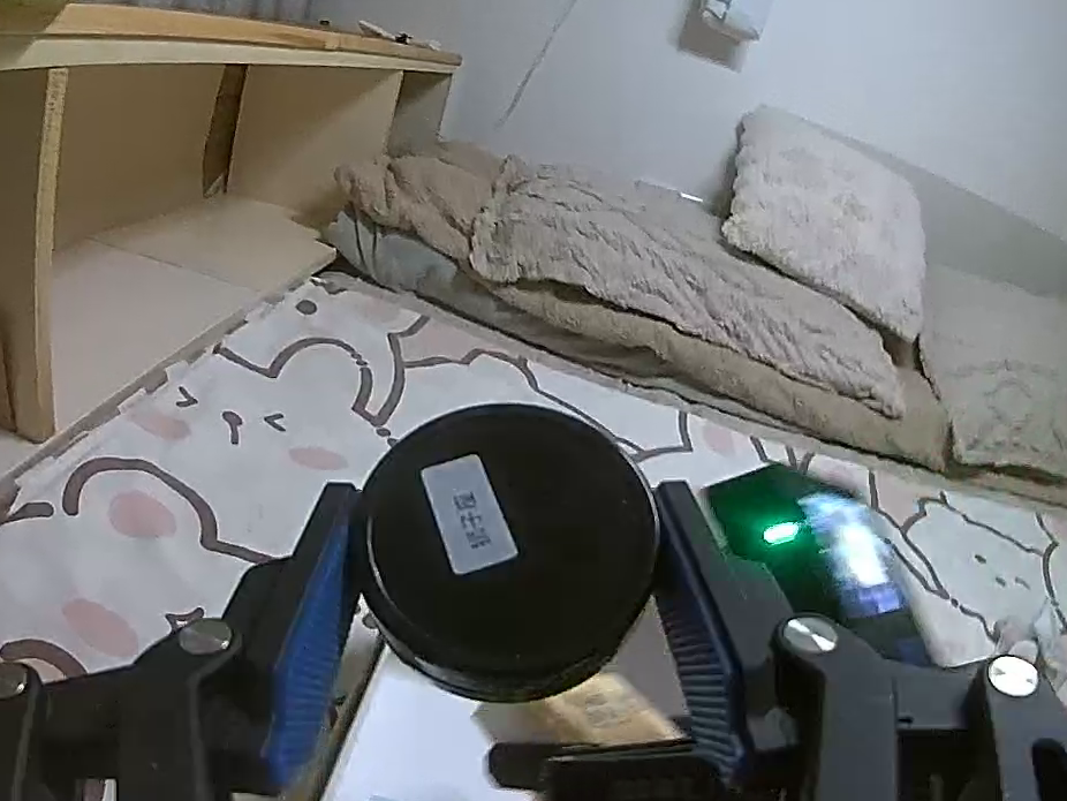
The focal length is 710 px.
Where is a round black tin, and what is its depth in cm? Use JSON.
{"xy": [511, 550], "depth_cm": 10.5}
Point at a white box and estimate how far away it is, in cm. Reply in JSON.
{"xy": [370, 776], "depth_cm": 30.1}
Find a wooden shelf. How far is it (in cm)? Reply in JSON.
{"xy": [47, 72], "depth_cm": 31.5}
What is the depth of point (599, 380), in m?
0.867
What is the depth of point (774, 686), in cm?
7.2
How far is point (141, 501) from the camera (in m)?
0.414
